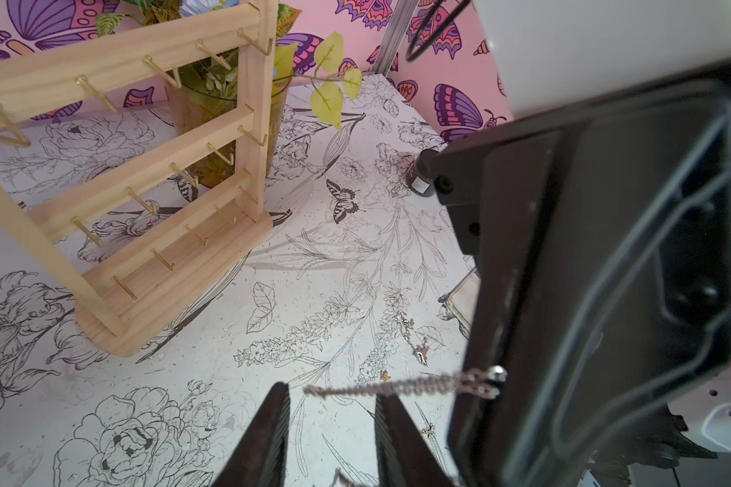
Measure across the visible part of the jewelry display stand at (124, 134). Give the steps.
Physical size ~ 27.2 cm
Endpoints: (95, 39), (180, 311)
Apparent size = sqrt((180 - 95)**2 + (311 - 39)**2) = 285 px
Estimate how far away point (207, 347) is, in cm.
35.0
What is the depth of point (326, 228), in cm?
48.5
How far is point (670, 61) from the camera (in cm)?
6.7
